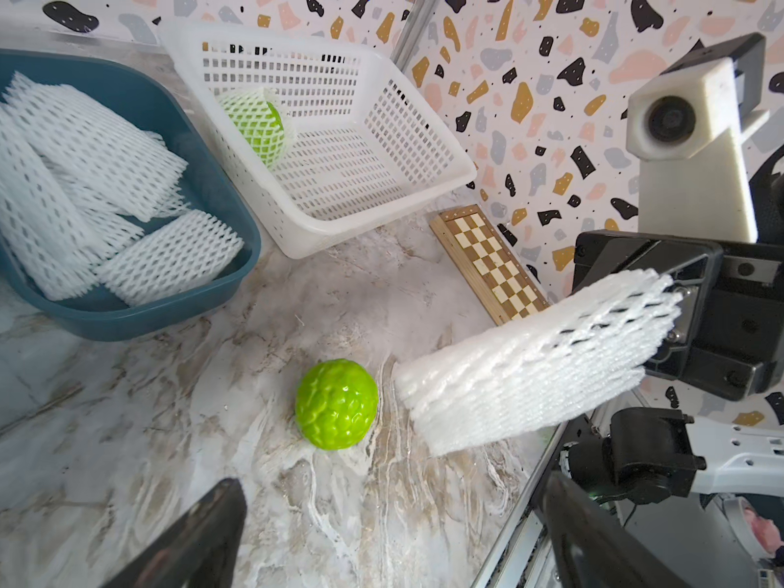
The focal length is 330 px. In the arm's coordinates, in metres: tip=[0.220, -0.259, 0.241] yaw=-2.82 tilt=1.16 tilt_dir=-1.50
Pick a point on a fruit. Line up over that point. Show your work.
Fruit: pixel (337, 393)
Spot straight below the gripper: (248, 536)
Gap right in the picture ≈ 0.035 m
Gap up in the picture ≈ 0.089 m
Picture right, in the arm's axes = (cos(yaw), sin(yaw)) = (cos(-2.82), sin(-2.82)) = (-0.949, -0.316)
Picture up, in the arm's axes = (-sin(yaw), cos(yaw)) = (0.316, -0.949)
Move = gap right × picture right + gap up × picture up = 0.035 × (-0.949, -0.316) + 0.089 × (0.316, -0.949) = (-0.005, -0.096) m
New position = tip + move = (0.220, -0.259) + (-0.005, -0.096) = (0.215, -0.355) m
Length of the move = √((-0.005)² + (-0.096)²) = 0.096 m
Lined up before moving (within 0.02 m)? 0.096 ≥ 0.02, so no
